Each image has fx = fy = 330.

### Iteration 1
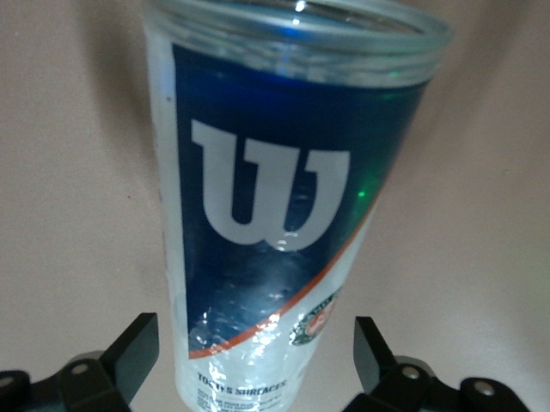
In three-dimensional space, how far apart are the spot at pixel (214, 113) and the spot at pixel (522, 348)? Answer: Around 13.8 in.

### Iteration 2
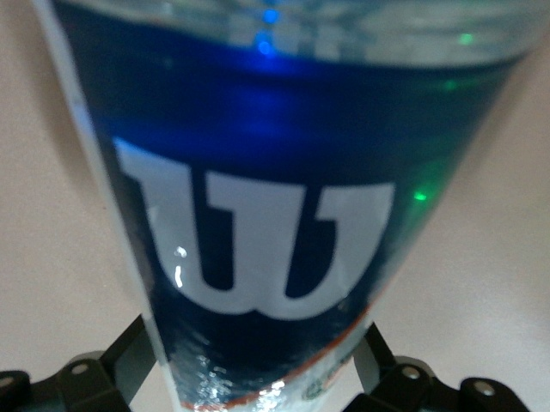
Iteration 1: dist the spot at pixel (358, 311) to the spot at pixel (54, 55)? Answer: Around 8.8 in.

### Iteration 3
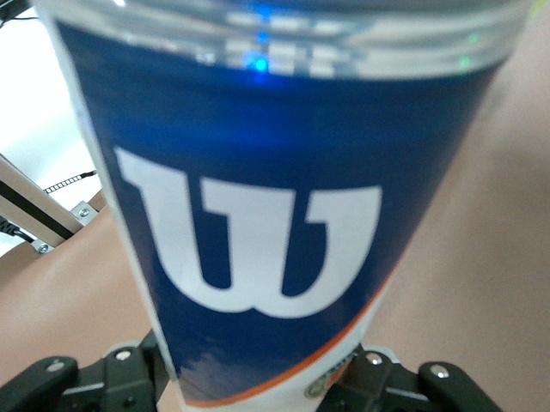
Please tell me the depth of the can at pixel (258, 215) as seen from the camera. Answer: Around 2.1 in.
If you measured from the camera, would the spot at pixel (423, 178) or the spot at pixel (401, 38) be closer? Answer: The spot at pixel (401, 38).
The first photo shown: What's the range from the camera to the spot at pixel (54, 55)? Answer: Around 4.7 in.
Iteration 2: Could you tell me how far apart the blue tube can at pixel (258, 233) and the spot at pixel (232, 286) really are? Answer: Around 1.0 in.
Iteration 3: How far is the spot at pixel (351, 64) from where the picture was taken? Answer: Around 2.5 in.
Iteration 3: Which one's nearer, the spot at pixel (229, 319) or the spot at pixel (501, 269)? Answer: The spot at pixel (229, 319).
